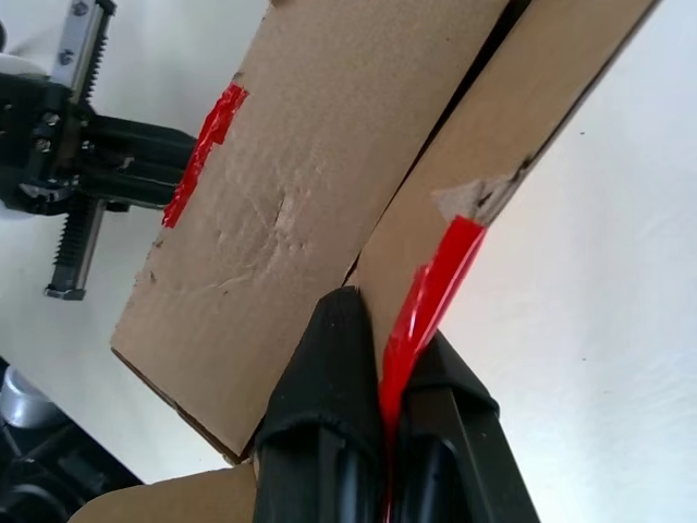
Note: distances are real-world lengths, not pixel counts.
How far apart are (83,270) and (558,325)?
0.204 metres

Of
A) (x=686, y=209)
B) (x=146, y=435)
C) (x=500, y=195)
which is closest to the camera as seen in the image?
(x=500, y=195)

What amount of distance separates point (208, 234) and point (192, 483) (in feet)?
0.196

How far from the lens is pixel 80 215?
0.176m

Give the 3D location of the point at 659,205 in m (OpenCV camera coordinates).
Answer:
(0.130, -0.022, 0.173)

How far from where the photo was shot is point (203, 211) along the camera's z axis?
11.6 centimetres

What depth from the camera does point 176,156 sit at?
159mm

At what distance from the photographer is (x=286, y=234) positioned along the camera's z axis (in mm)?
105

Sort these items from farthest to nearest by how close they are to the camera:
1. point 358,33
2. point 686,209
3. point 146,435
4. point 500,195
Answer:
point 146,435 → point 686,209 → point 358,33 → point 500,195

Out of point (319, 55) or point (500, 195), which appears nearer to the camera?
point (500, 195)

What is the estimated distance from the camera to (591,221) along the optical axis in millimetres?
180

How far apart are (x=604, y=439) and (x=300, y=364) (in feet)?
0.576

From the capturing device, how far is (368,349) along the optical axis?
69 millimetres

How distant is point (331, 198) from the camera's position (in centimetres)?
10.1

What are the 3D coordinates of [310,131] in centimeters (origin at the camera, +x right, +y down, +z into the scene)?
(-0.7, -3.1, 10.4)

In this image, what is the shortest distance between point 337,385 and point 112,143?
14.5cm

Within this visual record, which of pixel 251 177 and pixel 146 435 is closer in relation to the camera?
pixel 251 177

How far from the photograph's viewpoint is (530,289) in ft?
0.613

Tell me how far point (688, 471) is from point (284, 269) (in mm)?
189

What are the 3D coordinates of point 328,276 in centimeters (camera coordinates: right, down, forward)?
(-0.3, 0.4, 10.0)

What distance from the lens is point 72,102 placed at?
0.503 feet

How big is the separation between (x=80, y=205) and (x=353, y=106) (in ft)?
0.441

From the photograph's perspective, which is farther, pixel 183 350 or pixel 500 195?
pixel 183 350
